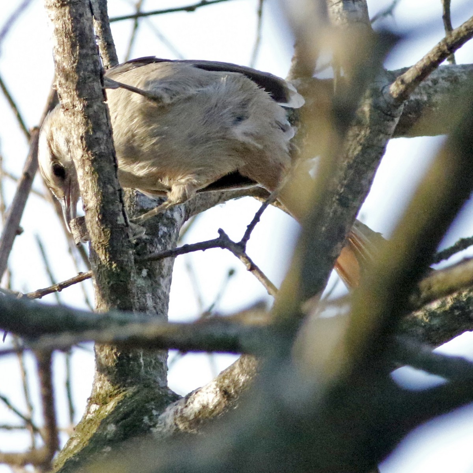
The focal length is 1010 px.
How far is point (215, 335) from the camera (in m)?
0.22
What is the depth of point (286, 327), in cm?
22.9
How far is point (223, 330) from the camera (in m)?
0.23
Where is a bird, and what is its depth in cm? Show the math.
Location: (191, 136)
Edges: (52, 110), (362, 224)
Apparent size = √((362 - 52)² + (224 - 110)²) = 330 px
True size ≈ 13.5 cm
Distance from the camera = focal length · true size / apparent size = 1010 · 13.5 / 330 = 41.3 cm
